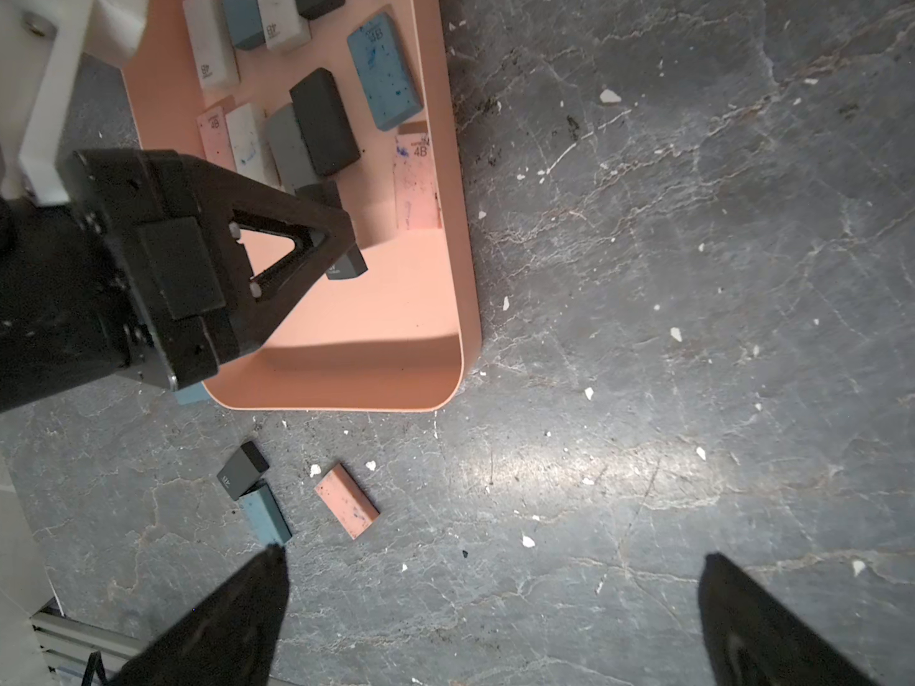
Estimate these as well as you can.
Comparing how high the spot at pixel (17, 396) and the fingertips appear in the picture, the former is higher.
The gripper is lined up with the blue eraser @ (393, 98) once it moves 2.2in left and 3.7in up.
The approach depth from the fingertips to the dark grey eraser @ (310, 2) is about 8.1in.
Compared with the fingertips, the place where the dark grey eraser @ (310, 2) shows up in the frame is higher.
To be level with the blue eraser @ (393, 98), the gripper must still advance 7.0in.
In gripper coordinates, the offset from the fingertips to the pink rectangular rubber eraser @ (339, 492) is 4.4in left, 5.2in down and 5.9in forward.
